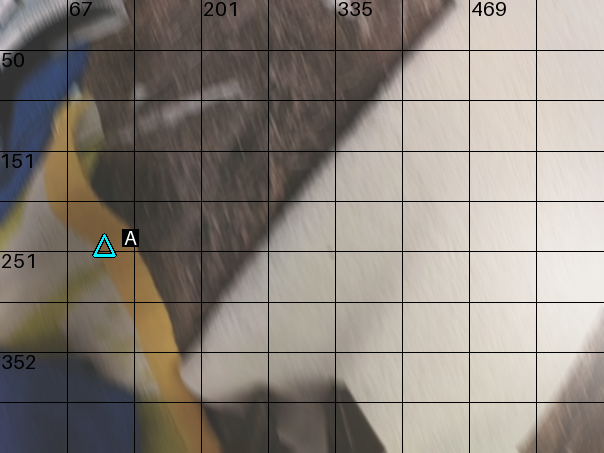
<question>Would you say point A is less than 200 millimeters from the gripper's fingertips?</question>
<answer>yes</answer>
